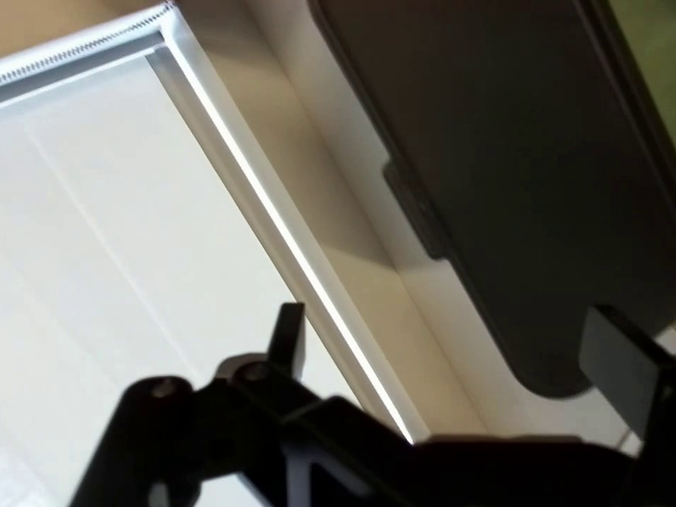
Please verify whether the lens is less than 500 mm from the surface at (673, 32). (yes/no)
yes
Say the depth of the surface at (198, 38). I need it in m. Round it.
around 0.75 m
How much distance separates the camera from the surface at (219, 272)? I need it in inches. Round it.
around 32 in
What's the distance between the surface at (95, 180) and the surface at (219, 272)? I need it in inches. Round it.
around 9 in
